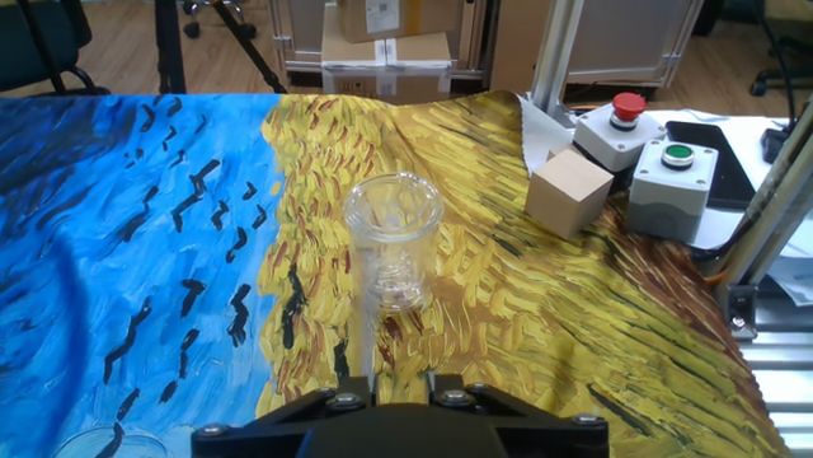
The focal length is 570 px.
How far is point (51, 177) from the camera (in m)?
0.647
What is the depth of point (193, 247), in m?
0.581
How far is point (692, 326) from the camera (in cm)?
53.3
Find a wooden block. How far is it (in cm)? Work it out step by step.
Pixel: (568, 188)
Opposite edges: (533, 171), (598, 214)
Size in the image = √((598 - 533)² + (214 - 171)²) = 78 px
Actual size ≈ 8.5 cm
Depth = focal length × actual size / size in the image = 570 × 8.5 / 78 = 62.1 cm
